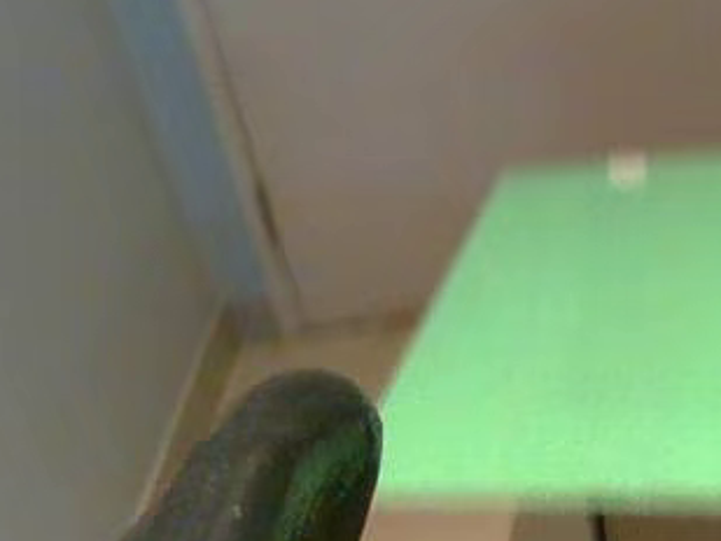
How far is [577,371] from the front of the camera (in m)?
0.590

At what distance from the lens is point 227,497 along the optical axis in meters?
0.072

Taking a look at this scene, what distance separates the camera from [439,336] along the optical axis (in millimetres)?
673

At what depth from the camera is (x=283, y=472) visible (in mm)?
75

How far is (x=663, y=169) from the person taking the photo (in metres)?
0.854

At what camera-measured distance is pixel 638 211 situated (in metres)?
0.806

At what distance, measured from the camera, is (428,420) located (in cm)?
57.8

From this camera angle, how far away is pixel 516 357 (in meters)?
0.623
